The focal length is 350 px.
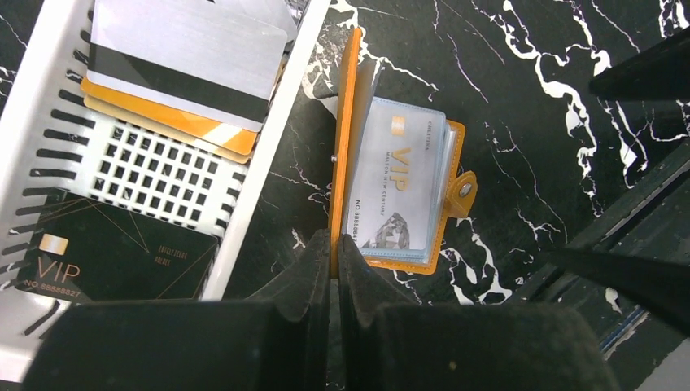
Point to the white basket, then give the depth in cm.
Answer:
[269,147], 17.0 cm

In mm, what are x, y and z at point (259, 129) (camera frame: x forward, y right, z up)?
(190, -43, 38)

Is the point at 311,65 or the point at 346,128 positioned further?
the point at 311,65

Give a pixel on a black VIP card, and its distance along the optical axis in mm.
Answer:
[106, 257], 184 mm

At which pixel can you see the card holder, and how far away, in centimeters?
(399, 183), 21.9 centimeters

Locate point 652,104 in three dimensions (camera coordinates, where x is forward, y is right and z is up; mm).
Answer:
(281, 254, 76)

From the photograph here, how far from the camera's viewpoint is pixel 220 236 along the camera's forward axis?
0.20m

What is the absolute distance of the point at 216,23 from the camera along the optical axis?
0.557 feet

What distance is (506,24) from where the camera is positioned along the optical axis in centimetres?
24.3

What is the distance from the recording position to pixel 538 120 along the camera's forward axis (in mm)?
256

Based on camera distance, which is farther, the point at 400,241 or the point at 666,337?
the point at 666,337

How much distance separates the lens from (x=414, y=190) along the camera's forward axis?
222 mm

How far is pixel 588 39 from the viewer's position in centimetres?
26.0

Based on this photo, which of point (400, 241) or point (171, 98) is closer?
point (171, 98)

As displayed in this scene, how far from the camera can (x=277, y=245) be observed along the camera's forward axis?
0.711ft

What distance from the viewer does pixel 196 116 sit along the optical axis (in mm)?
183

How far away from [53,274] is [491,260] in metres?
0.27

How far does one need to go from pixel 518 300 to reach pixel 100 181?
29.0 centimetres

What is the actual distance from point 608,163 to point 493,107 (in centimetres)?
11.4

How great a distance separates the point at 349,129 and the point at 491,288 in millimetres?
183
